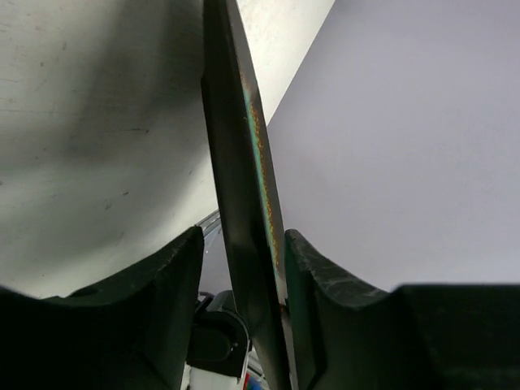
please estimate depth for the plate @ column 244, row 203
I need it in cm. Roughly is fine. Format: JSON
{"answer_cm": 15}
